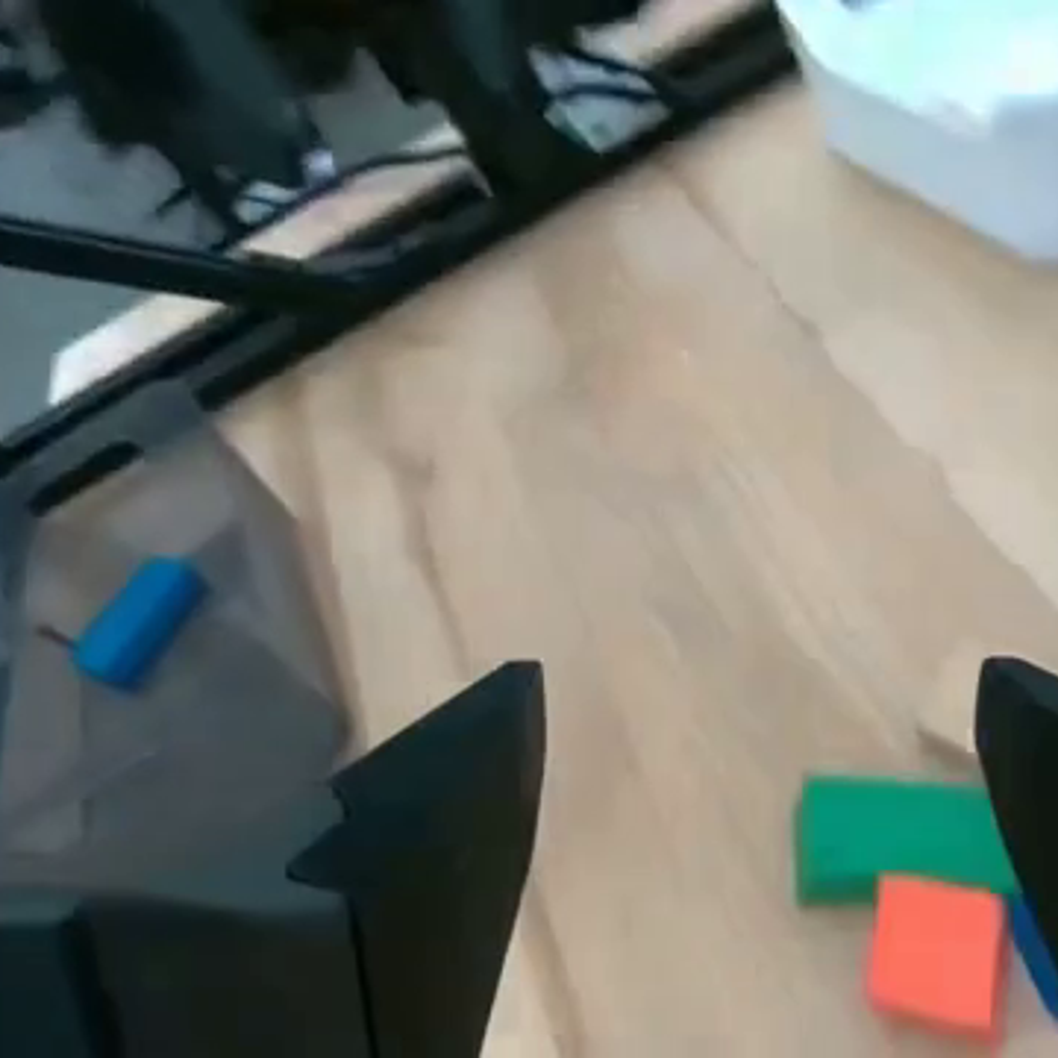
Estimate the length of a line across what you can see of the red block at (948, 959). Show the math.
Real span ≈ 3.0 cm
Endpoints: (872, 948), (1003, 967)
Apparent span = √((1003 − 872)² + (967 − 948)²) = 132 px
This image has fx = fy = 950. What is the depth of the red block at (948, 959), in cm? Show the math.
Depth = focal length × real span / apparent span = 950 × 3.0 / 132 = 21.6 cm
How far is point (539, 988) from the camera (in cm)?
28.3
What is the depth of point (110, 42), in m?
0.182
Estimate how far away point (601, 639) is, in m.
0.352
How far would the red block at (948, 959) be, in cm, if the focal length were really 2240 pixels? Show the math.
Depth = focal length × real span / apparent span = 2240 × 3.0 / 132 = 50.9 cm
